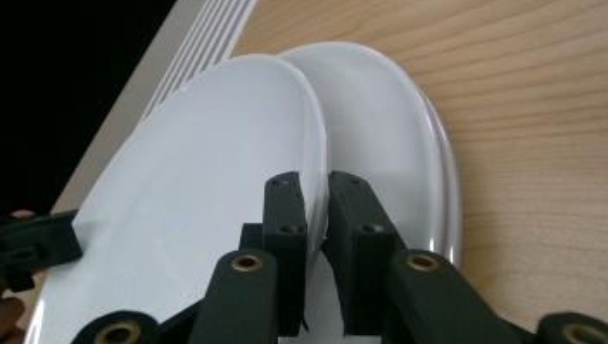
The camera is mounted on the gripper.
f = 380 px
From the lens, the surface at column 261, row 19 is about 310 millimeters away.
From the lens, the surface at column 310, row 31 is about 242 millimeters away.
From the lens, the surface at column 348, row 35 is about 209 millimeters away.
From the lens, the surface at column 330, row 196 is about 95 millimeters away.
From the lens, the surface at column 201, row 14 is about 467 millimeters away.
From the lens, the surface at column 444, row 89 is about 144 millimeters away.
